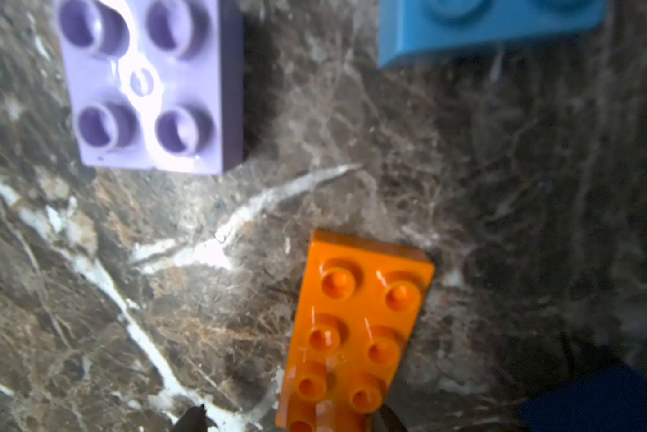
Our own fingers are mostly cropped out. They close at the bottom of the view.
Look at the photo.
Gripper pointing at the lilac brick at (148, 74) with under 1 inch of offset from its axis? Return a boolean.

false

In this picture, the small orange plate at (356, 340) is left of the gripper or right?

I'm going with right.

